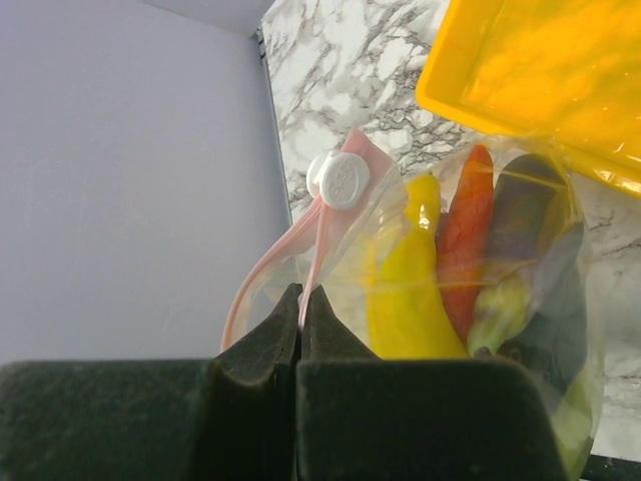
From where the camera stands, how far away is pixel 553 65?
34.8 cm

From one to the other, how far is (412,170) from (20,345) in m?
0.512

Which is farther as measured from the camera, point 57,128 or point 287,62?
point 287,62

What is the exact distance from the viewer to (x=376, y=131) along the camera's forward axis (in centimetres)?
51.9

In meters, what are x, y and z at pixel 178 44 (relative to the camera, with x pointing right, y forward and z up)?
(-0.254, 0.686, 0.348)

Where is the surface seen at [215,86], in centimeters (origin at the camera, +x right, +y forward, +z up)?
(-19.5, 71.1, 28.3)

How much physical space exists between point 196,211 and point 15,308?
0.878 ft

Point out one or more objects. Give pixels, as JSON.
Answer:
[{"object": "white slider", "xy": [339, 180]}, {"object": "red pepper", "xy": [471, 235]}, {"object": "pink zipper", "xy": [312, 256]}]

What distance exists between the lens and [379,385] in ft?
0.106

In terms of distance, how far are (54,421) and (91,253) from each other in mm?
578

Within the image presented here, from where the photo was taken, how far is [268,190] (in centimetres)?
72.6

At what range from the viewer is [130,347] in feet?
1.742

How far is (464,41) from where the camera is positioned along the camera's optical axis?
37.8 centimetres

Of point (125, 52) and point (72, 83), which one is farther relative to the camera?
point (125, 52)

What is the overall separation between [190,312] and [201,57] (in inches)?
17.96

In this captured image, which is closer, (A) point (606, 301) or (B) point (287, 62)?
(A) point (606, 301)

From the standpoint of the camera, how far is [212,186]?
66.1cm

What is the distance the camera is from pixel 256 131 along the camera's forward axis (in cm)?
74.3
